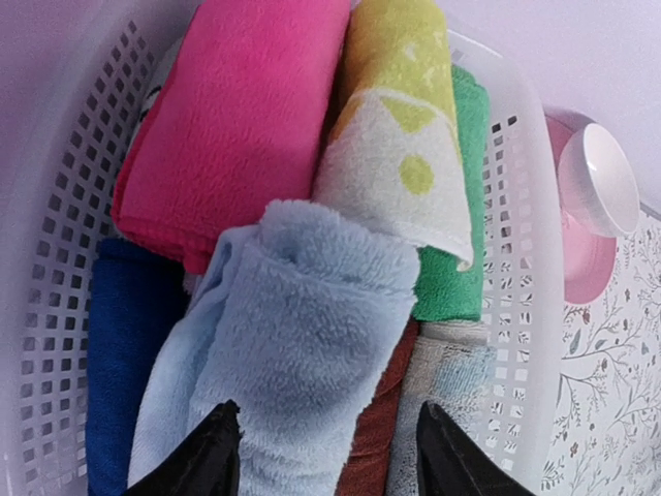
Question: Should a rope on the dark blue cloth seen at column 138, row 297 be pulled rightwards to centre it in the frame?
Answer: yes

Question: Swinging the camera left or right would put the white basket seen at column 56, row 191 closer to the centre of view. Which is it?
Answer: left

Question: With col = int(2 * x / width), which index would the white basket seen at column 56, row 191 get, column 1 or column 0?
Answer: column 0

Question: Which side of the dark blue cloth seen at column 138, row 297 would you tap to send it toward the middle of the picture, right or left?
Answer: left

